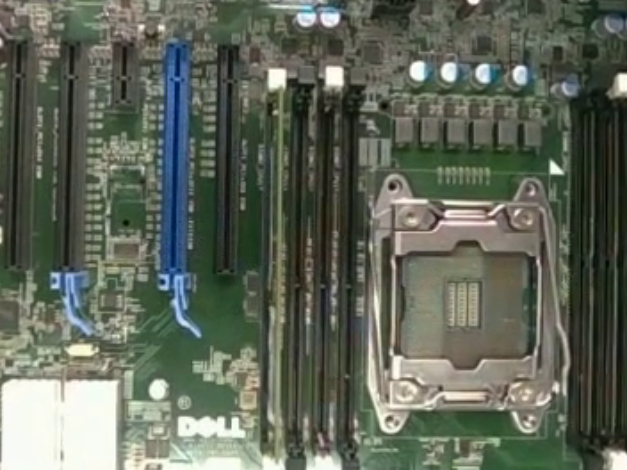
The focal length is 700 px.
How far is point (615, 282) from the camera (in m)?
0.285
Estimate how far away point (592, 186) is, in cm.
28.7
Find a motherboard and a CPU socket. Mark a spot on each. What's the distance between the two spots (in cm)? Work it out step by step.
Motherboard: at (285, 209), depth ~ 28.2 cm
CPU socket: at (464, 307), depth ~ 28.2 cm
Gap in the image plane ~ 8.2 cm
Depth gap = 28.2 - 28.2 = 0.0 cm
Distance = sqrt(gap in the image plane**2 + depth gap**2) = sqrt(8.2**2 + 0.0**2) = 8.2 cm
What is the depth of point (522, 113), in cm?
28.7
